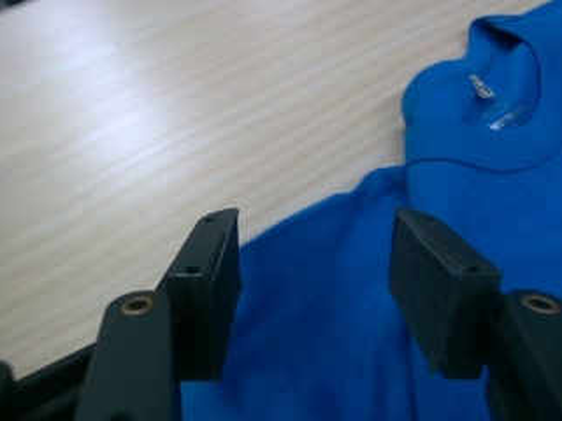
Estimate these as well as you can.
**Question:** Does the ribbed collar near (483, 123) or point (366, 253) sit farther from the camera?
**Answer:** ribbed collar near (483, 123)

